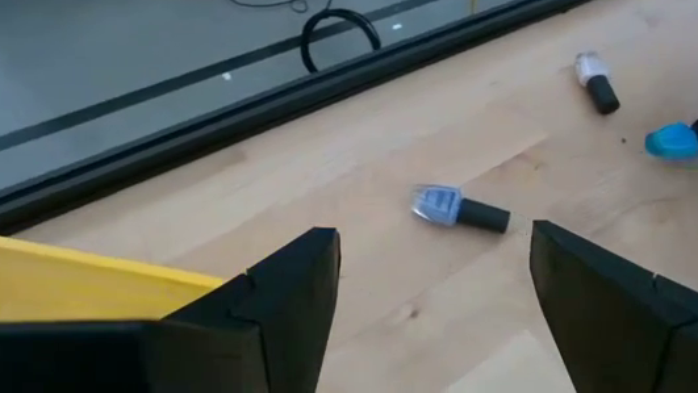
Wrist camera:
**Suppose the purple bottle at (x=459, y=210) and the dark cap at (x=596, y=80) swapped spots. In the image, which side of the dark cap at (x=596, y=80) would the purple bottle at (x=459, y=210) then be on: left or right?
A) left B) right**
B

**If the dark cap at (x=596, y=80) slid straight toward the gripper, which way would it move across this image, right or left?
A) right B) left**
B

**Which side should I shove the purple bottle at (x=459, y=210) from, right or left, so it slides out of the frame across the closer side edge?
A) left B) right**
A

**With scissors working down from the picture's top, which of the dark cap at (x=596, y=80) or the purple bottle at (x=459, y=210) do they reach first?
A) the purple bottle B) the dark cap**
B

